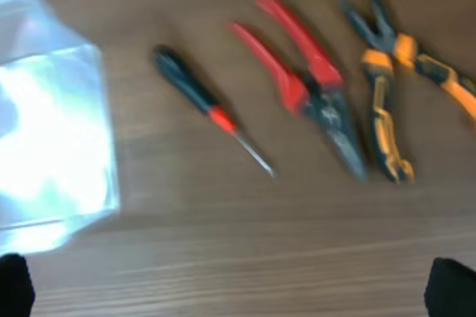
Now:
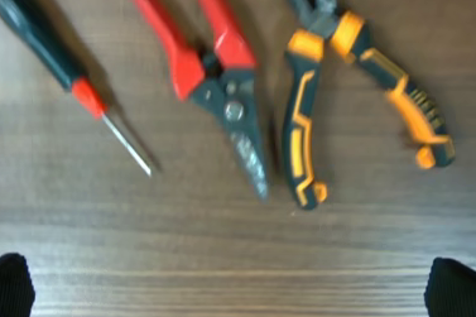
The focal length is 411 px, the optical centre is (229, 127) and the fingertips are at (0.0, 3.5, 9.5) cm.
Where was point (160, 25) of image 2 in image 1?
[270, 60]
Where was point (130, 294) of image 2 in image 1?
[259, 278]
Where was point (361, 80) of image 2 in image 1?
[422, 81]
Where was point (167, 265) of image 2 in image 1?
[288, 248]
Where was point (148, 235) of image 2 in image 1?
[272, 224]
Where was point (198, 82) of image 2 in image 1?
[300, 96]
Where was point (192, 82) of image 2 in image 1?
[296, 96]
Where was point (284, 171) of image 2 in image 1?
[373, 153]
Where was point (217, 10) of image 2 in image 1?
[308, 44]
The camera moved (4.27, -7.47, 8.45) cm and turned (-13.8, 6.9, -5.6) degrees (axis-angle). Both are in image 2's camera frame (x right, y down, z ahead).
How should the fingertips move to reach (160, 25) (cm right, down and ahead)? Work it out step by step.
In image 1: (270, 60)
Lens distortion: small
Corrected for the turn = (270, 60) rotated by (13.8, -6.9, 5.6) degrees = (233, -45)
Shift in x = 233 − 160 = 73 px
Pixels from centre = 233 − 229 = 4 px
Depth = (focal length × move right − pixels from centre × move ahead) / shift = (411 × 4.27 − 4 × 8.45) / 73 = (1754.97 − 33.8) / 73 = 1721.17 / 73 = 23.6 cm
Right of the camera = (x − centre x) × depth / focal length = (160 − 229) × 23.6 / 411 = -4.0 cm
Down from the camera = (y − centre y) × depth / focal length = (25 − 127) × 23.6 / 411 = -5.9 cm
From the fingertips = (right, down, depth) − fingertips = (-4.0, -5.9, 23.6) − (0.0, 3.5, 9.5) = (-4.0, -9.4, 14.1) cm
Between the fingers? no
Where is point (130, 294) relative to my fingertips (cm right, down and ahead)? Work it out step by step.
In image 1: (259, 278)
Lens distortion: small
Corrected for the turn = (259, 278) rotated by (13.8, -6.9, 5.6) degrees = (200, 173)
Shift in y = 173 − 294 = -121 px
Pixels from centre = 173 − 127 = 46 px
Depth = (focal length × move down − pixels from centre × move ahead) / shift = (411 × (-7.47) − 46 × 8.45) / (-121) = (-3070.17 − 388.7) / (-121) = -3458.87 / (-121) = 28.6 cm
Right of the camera = (x − centre x) × depth / focal length = (130 − 229) × 28.6 / 411 = -6.9 cm
Down from the camera = (y − centre y) × depth / focal length = (294 − 127) × 28.6 / 411 = 11.6 cm
From the fingertips = (right, down, depth) − fingertips = (-6.9, 11.6, 28.6) − (0.0, 3.5, 9.5) = (-6.9, 8.1, 19.1) cm
Between the fingers? no
